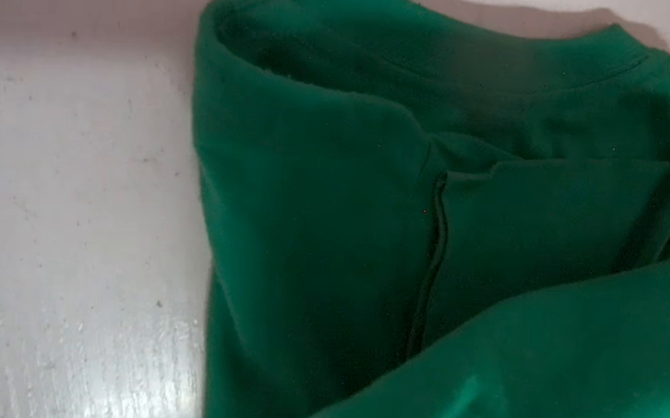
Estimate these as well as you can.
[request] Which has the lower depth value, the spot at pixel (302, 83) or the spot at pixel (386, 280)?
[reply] Looks like the spot at pixel (302, 83).
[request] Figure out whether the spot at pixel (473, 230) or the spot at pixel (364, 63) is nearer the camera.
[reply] That would be the spot at pixel (364, 63).
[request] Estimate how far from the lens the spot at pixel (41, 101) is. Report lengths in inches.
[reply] It's about 5.2 inches away.
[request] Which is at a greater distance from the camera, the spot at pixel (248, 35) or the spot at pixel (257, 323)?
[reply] The spot at pixel (257, 323) sits farther back.
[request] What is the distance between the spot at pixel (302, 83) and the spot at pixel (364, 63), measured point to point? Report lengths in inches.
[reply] About 0.8 inches.
